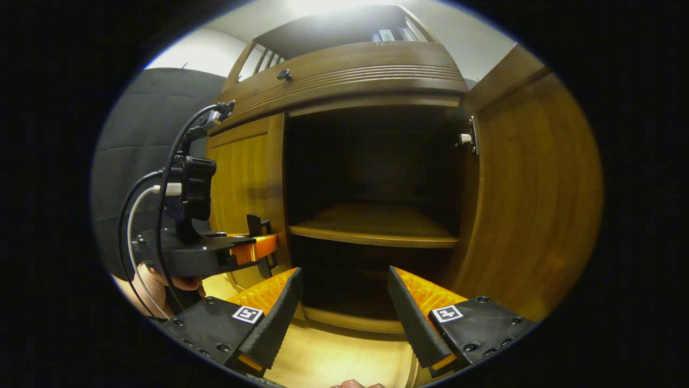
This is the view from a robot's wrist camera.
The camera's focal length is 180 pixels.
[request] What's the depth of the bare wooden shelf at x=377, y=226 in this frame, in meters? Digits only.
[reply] 0.290
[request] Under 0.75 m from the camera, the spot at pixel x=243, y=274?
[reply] yes
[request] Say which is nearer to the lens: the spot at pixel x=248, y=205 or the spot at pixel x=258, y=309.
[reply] spot at pixel x=258, y=309
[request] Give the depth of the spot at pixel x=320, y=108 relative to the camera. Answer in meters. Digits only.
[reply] 0.237
